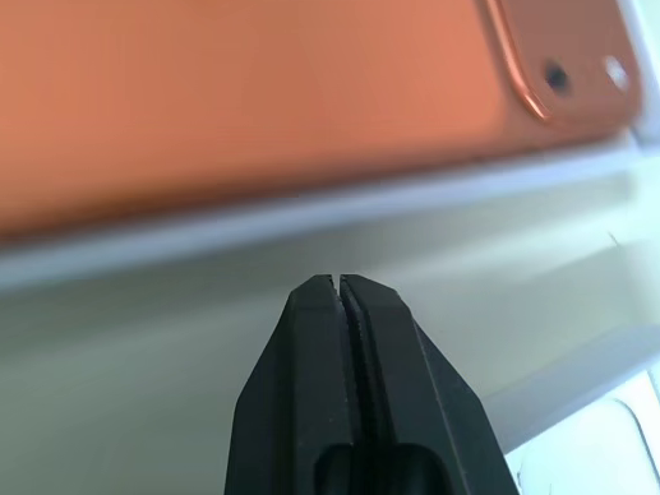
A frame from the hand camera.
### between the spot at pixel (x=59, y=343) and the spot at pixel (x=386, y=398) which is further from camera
The spot at pixel (x=59, y=343)

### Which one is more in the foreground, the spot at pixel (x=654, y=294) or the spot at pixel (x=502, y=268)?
The spot at pixel (x=502, y=268)

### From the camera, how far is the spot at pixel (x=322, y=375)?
66 mm

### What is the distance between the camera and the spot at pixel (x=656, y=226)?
162 mm

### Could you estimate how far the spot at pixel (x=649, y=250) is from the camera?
160 mm

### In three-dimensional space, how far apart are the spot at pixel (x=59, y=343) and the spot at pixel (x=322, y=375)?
49 mm

